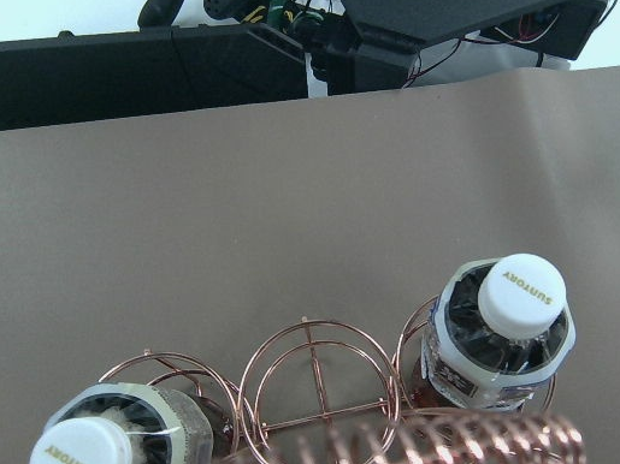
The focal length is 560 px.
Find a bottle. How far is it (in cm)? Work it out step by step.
Location: (499, 335)
Opposite edges: (427, 327), (575, 336)
Size in the image = √((575 − 427)² + (336 − 327)²) = 148 px
True size ≈ 8.1 cm
Distance from the camera = focal length × true size / size in the image = 560 × 8.1 / 148 = 30.6 cm
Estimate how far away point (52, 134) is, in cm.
56.9
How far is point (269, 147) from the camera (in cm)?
56.3
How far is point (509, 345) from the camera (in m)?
0.296
